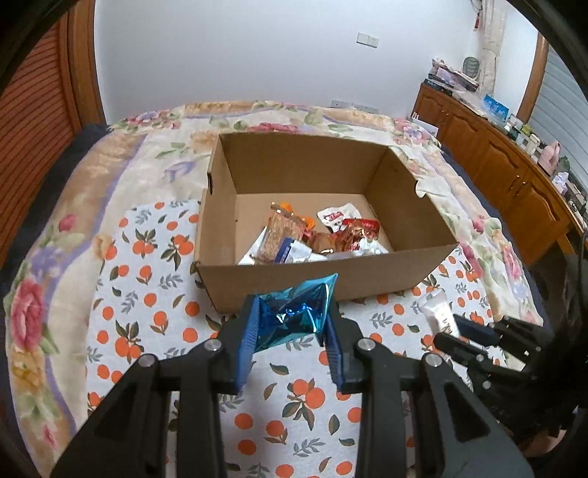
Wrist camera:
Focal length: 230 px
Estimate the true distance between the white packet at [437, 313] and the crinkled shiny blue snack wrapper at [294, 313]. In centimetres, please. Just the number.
14.3

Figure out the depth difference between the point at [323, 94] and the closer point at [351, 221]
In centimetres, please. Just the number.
107.9

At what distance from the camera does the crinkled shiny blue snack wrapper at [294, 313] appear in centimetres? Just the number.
10.5

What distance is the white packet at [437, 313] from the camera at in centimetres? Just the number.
16.3

